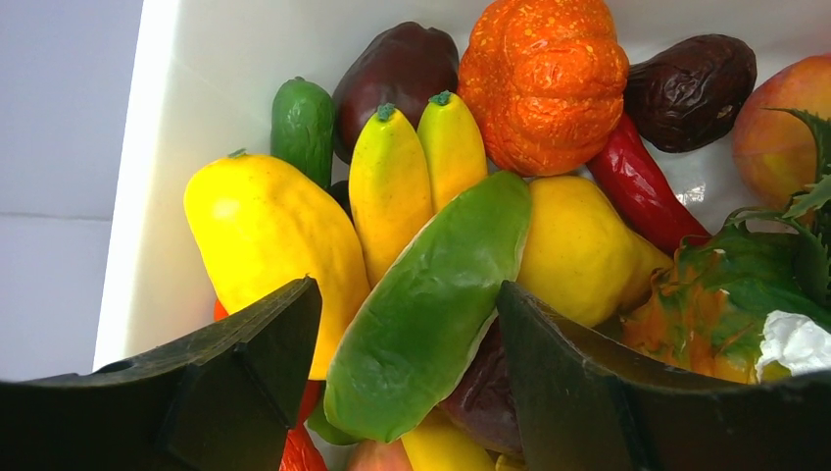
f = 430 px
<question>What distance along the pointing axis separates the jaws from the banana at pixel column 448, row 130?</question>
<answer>around 2.3 inches</answer>
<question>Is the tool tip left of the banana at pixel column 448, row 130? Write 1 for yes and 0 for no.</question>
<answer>1</answer>
